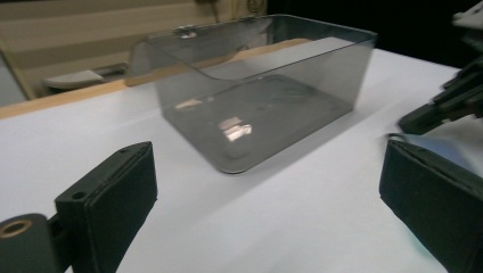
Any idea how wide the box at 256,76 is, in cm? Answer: approximately 24.7 centimetres
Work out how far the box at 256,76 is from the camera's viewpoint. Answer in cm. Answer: approximately 18.5 centimetres
